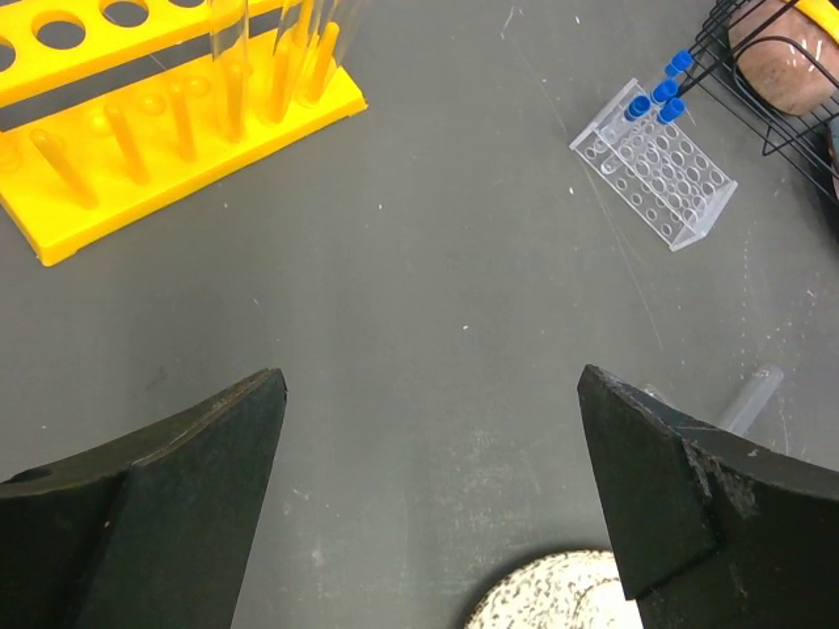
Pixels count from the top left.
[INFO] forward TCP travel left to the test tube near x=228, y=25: 21.0 centimeters.
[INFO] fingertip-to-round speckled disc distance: 26.9 centimeters.
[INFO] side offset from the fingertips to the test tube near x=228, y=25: 10.8 centimeters to the left.
